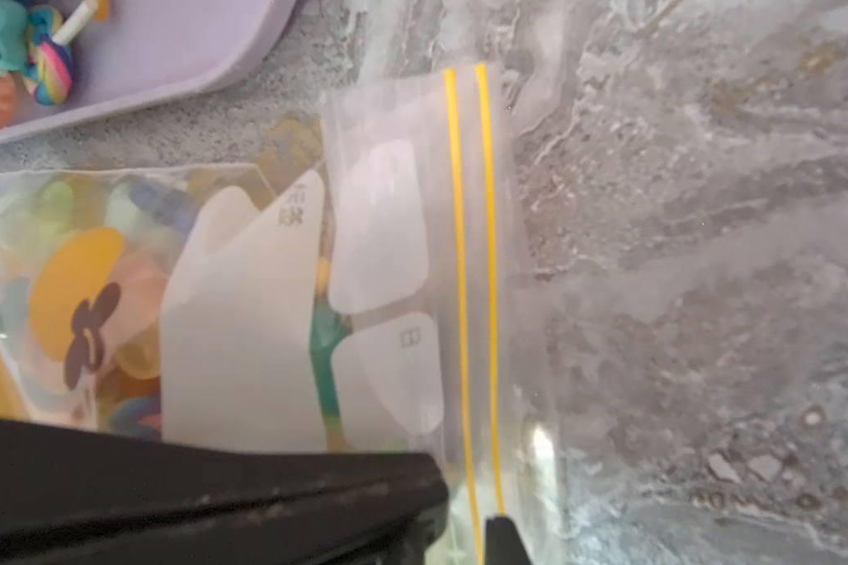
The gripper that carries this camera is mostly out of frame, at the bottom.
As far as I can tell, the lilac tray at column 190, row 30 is 6 inches from the camera.
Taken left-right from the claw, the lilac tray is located 3 inches left.
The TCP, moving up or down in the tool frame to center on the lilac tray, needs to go 3 inches up.
